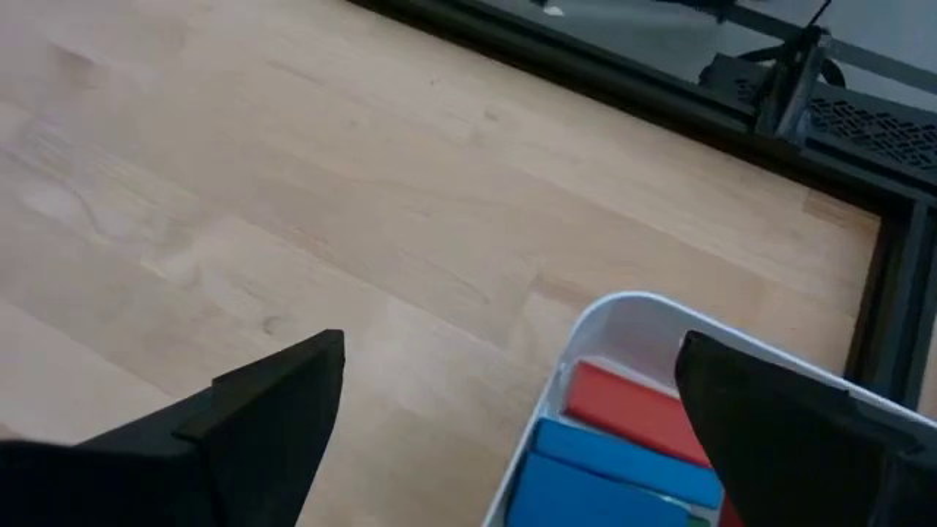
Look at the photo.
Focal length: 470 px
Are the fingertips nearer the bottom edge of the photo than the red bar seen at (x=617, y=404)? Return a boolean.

False

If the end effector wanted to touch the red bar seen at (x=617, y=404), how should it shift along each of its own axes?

5.4 centimetres to the right, 7.5 centimetres down, 7.8 centimetres forward

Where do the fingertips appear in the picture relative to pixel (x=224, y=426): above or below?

Above

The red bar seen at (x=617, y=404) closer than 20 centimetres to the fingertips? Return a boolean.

True

